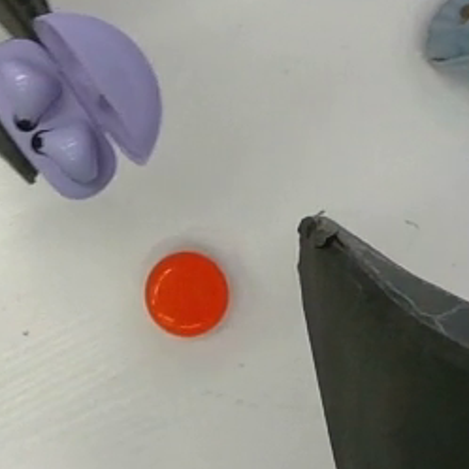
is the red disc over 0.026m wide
Yes.
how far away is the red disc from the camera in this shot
It's about 0.426m away.
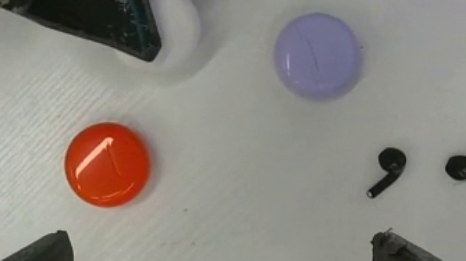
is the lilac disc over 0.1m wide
No.
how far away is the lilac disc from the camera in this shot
It's about 0.307m away.
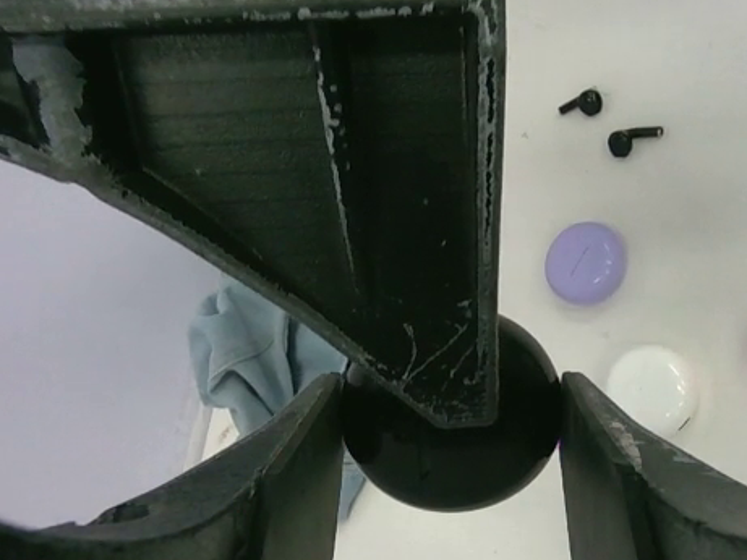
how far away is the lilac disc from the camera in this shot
It's about 0.361m away.
